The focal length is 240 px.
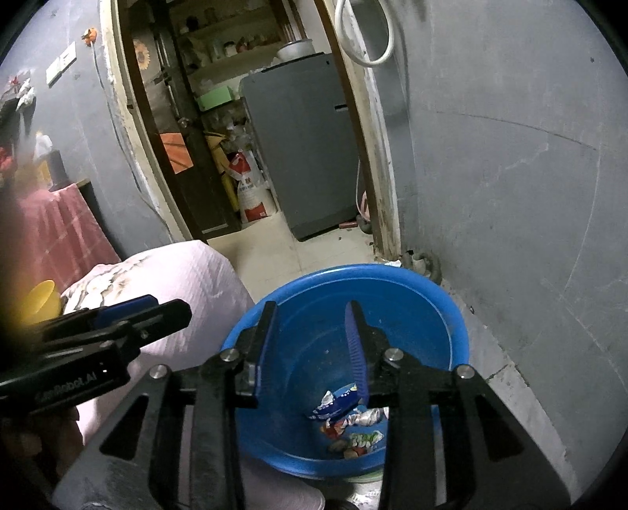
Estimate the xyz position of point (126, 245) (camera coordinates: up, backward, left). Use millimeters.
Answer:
(13, -680, 650)

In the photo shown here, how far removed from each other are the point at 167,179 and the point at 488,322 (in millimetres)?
1117

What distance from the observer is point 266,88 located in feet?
2.750

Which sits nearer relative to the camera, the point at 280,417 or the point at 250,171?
the point at 280,417

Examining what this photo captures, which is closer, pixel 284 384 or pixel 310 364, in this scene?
pixel 284 384

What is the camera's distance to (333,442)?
1.048 feet

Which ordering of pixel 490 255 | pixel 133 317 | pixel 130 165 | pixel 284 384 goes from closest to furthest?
pixel 133 317 → pixel 284 384 → pixel 490 255 → pixel 130 165

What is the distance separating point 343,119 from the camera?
3.211 feet

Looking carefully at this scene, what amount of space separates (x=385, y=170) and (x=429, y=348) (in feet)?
2.072

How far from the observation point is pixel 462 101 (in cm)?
39.2

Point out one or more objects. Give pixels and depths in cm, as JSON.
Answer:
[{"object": "pink bed cover", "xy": [177, 275], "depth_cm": 27.0}, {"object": "round blue basin", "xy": [412, 283], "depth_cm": 27.4}]

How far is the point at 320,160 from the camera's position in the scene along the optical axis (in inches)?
41.43

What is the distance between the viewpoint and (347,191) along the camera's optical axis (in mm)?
1157

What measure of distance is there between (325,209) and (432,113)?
2.417ft

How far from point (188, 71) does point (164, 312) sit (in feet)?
6.690

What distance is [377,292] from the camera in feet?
1.052

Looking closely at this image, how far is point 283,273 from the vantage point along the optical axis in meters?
1.096

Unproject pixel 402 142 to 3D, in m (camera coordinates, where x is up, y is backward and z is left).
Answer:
(0.346, -0.685, -0.299)
